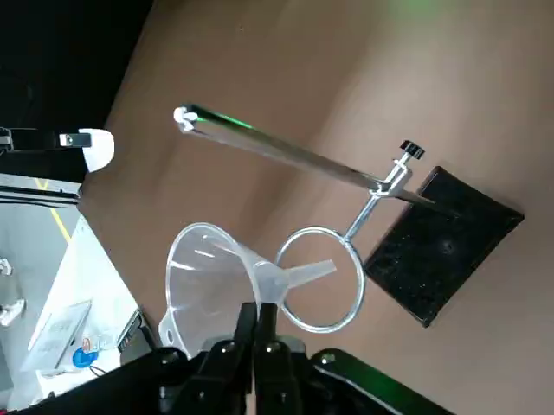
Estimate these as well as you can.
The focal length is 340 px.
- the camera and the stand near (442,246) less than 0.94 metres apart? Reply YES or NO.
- YES
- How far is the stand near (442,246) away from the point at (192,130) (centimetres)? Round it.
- 48 centimetres
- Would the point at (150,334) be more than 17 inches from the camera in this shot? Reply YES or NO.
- YES
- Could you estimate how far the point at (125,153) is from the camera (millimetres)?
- 1048 millimetres
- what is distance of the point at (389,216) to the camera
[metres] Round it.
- 0.55 metres
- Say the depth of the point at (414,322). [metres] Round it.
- 0.52 metres
